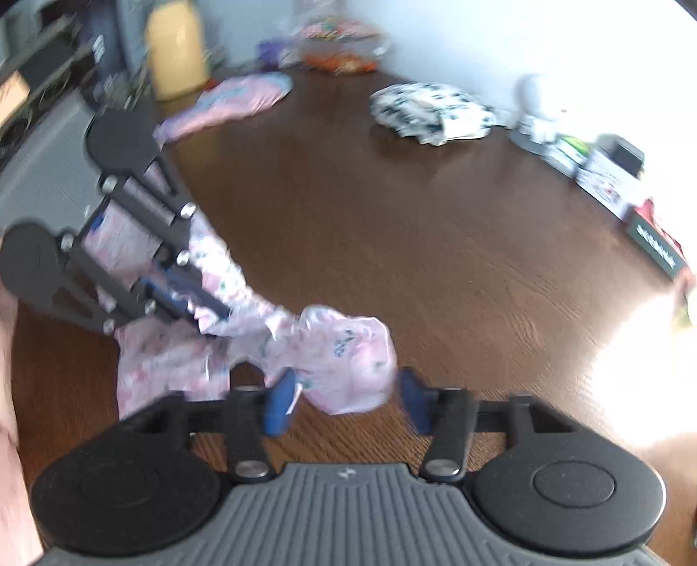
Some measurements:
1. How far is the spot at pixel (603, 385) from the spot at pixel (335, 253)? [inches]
about 9.5in
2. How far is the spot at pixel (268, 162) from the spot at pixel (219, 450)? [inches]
about 12.6in
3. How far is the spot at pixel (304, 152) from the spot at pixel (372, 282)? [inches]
about 8.8in
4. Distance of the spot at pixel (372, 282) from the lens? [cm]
about 24.4cm
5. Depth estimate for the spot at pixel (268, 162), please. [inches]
about 14.2in
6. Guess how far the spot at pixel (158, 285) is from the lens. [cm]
about 17.0cm
